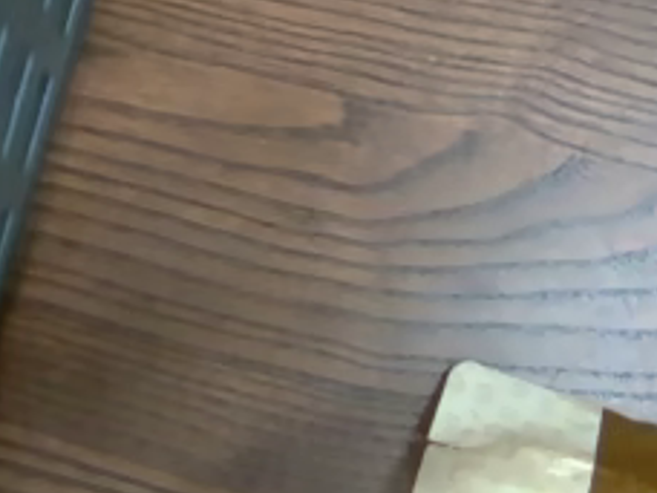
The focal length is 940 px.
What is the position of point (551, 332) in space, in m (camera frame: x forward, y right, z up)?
(0.277, 0.063, -0.025)

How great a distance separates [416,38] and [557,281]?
82mm

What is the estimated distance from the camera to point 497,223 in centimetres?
28.1

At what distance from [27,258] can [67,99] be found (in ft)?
0.17

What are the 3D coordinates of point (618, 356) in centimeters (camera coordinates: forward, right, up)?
(27.6, 8.2, -3.2)

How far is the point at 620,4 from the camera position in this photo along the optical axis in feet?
0.93

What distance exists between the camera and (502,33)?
0.29 metres

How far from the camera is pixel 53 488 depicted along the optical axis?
280 millimetres

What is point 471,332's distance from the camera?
278 millimetres

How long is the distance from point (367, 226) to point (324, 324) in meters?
0.03

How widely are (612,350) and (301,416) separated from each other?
0.09 metres

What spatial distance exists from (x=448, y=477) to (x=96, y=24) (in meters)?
0.17

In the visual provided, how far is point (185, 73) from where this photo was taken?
0.29m

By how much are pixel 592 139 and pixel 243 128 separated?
101mm

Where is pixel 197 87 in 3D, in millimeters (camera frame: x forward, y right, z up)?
(289, -41, 48)

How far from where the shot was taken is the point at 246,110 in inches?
11.31

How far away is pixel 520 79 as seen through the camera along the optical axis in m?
0.28

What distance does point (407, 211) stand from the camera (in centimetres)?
28.2
